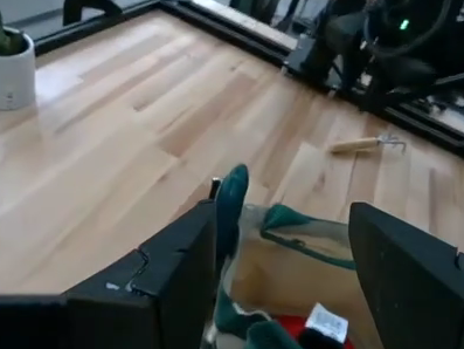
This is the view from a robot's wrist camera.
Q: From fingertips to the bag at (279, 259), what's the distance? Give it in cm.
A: 21 cm
